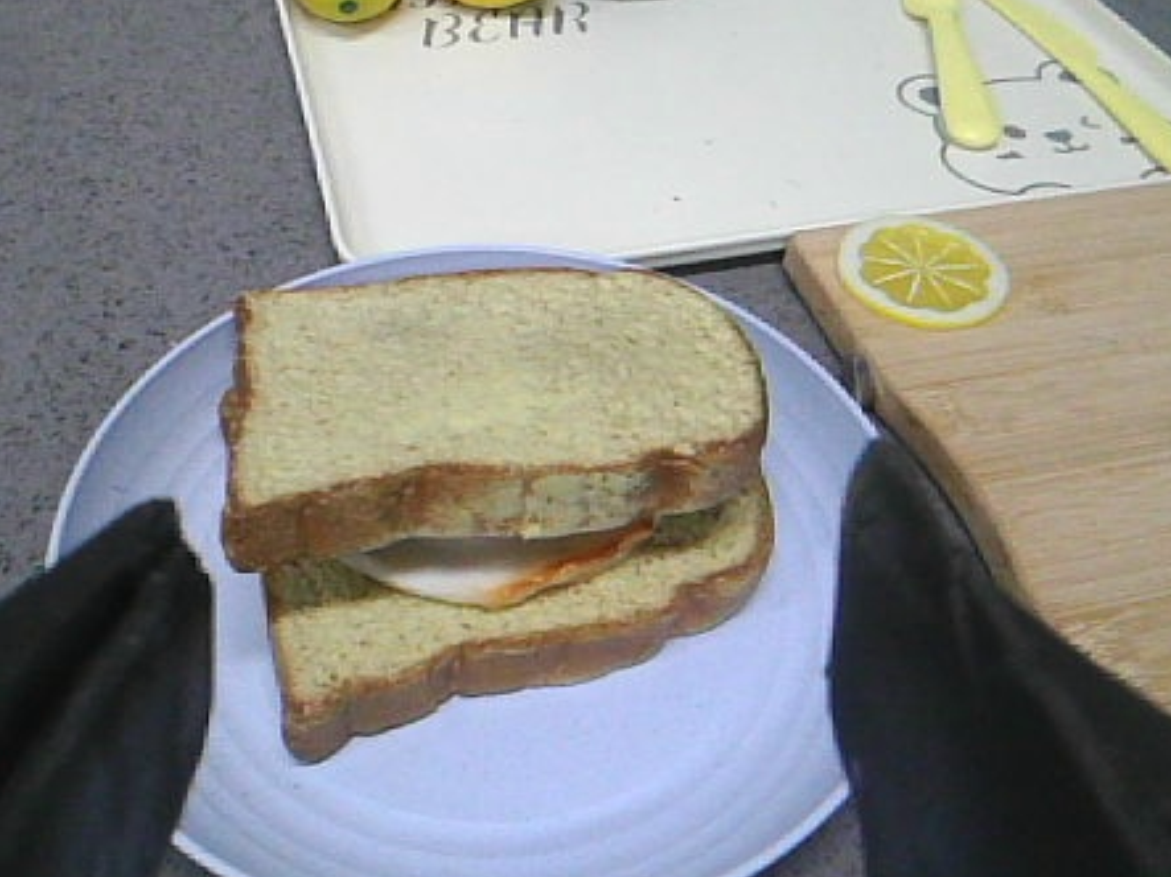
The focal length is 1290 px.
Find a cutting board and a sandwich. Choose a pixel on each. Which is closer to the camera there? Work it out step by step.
Cutting board: pixel (1156, 442), depth ≈ 38.9 cm
Sandwich: pixel (498, 482), depth ≈ 30.1 cm
Depths: 30.1 < 38.9
Closer: sandwich
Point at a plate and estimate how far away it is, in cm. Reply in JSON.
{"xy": [543, 817], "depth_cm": 30.7}
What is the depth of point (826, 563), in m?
0.358
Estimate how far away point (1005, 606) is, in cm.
9.1
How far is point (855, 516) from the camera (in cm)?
11.3
